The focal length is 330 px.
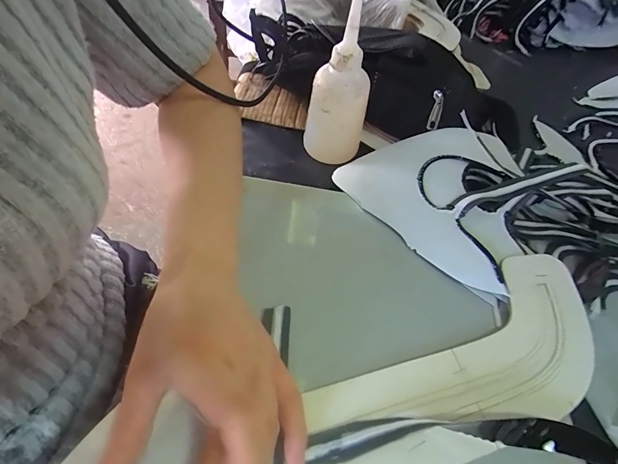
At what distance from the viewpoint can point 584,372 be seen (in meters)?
0.249

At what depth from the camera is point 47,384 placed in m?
0.231

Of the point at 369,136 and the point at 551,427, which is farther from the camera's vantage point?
the point at 369,136

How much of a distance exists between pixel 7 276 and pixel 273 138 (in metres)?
0.309

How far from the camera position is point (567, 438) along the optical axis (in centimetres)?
21.2

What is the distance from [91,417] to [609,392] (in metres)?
0.412

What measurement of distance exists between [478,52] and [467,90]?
347 mm

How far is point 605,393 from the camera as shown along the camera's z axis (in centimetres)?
25.5

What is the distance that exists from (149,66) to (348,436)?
29.0 centimetres

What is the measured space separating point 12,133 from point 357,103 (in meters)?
0.272

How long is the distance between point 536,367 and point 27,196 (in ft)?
1.083

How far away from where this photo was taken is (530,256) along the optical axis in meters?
0.307

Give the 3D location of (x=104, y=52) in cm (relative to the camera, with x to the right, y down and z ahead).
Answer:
(-14.2, -12.4, 23.2)

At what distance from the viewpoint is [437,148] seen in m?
0.370

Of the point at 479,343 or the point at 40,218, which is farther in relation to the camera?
the point at 479,343

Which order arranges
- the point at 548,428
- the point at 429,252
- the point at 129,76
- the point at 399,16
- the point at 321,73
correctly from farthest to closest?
the point at 399,16 > the point at 321,73 > the point at 429,252 > the point at 129,76 > the point at 548,428

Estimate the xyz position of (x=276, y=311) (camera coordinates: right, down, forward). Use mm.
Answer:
(-24, 59, 246)

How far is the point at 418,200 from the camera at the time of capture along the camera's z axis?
1.080ft

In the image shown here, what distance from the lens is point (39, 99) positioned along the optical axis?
0.509 feet

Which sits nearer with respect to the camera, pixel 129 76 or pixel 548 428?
pixel 548 428

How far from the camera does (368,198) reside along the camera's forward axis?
0.336 metres

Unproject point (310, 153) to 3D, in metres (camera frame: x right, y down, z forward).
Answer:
(0.002, -0.092, 0.393)

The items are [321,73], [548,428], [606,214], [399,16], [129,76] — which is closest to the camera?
[548,428]
